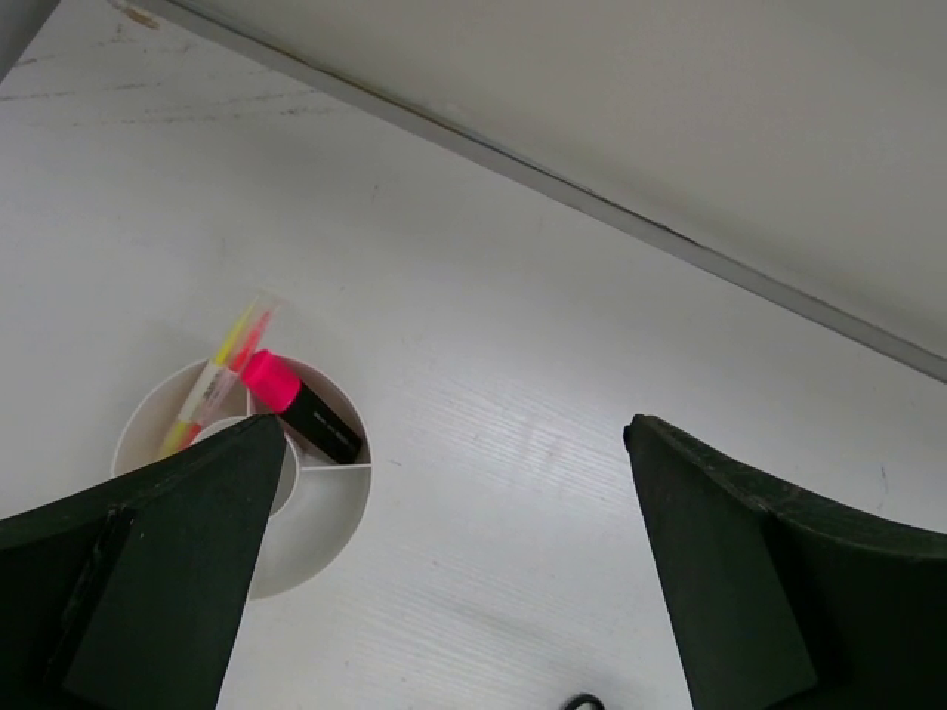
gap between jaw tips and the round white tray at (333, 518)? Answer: Around 24.5 cm
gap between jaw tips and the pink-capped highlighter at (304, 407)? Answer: Around 24.0 cm
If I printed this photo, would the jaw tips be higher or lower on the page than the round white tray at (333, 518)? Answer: Higher
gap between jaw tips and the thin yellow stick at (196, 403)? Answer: Around 24.7 cm
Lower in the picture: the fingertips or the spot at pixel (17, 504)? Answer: The spot at pixel (17, 504)
